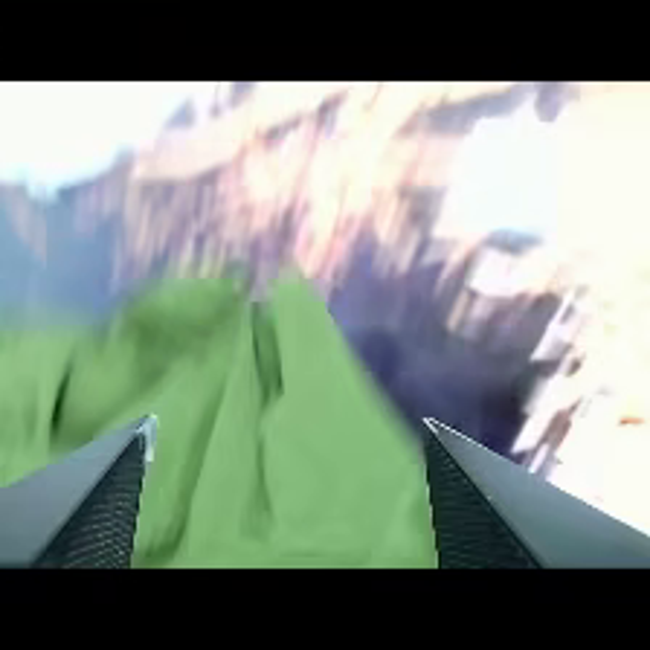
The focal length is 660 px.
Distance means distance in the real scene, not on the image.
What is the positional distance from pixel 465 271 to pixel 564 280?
58 millimetres

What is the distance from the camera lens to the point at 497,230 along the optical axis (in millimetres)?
416

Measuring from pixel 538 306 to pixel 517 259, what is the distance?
0.103ft

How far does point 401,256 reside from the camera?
431 millimetres

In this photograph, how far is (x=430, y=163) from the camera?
1.414 feet

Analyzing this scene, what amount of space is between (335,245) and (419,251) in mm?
55

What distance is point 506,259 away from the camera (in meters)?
0.41

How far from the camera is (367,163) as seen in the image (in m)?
0.44

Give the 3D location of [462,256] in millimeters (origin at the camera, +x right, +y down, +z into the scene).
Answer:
(114, -65, 420)

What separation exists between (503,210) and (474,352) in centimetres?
9.1

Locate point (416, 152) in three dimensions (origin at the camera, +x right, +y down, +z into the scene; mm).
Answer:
(88, -136, 434)

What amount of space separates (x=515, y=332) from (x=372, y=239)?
0.11 metres

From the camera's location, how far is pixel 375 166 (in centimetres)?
44.1

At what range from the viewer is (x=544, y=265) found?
406mm

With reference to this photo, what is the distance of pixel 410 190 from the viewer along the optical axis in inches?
17.07

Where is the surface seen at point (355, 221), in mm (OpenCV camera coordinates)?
(49, -92, 442)

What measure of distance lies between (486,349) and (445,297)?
42 millimetres

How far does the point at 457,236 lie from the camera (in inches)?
16.64
